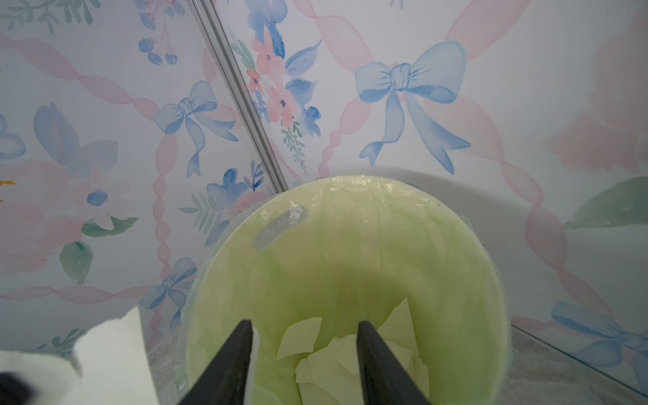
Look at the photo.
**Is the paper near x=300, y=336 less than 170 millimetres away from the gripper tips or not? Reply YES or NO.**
NO.

